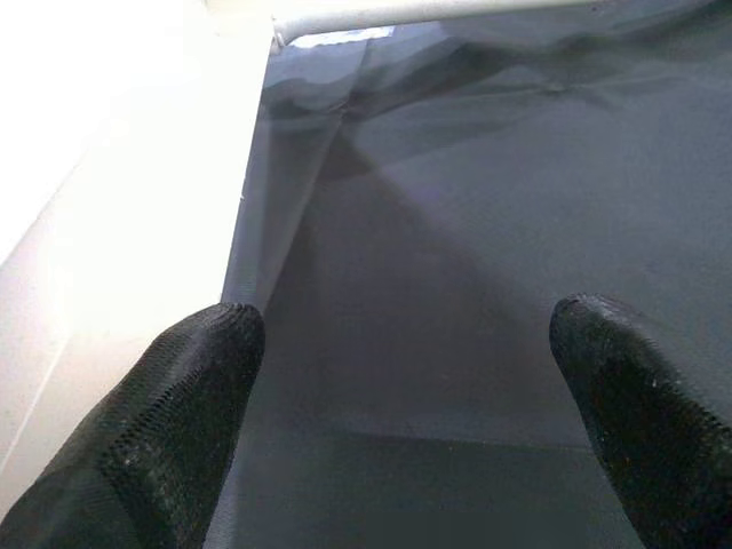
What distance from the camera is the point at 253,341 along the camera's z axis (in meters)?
0.094

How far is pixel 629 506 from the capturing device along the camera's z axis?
0.076 metres

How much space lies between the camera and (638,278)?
185 millimetres

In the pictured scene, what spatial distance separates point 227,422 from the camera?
78 mm

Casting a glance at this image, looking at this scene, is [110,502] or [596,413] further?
[596,413]

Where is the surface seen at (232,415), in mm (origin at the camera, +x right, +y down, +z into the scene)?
(-23, 25, 80)

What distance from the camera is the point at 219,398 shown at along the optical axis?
7.5 centimetres

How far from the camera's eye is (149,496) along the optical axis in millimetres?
59

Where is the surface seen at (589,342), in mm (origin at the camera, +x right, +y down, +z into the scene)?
(41, 13, 85)

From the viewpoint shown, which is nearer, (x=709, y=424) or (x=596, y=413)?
(x=709, y=424)

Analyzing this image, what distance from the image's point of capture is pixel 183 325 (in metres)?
0.078

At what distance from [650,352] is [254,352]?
0.070 m

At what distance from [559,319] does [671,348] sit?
26 millimetres

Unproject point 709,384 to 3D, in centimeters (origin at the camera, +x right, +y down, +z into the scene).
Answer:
(4.6, 1.5, 6.2)

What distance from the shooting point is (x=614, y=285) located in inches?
7.27

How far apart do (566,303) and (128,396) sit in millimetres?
80

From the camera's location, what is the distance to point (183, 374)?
0.070 m
